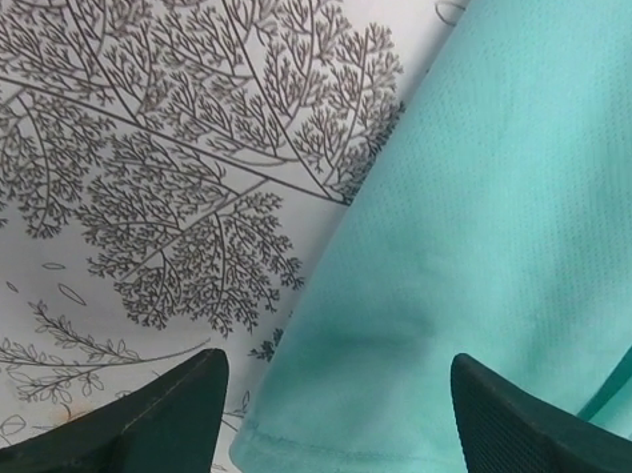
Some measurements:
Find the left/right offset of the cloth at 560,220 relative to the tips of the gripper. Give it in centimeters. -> right by 6.7 centimeters
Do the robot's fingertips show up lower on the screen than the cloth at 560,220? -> yes
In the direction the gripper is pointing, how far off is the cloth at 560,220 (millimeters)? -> about 36 millimeters
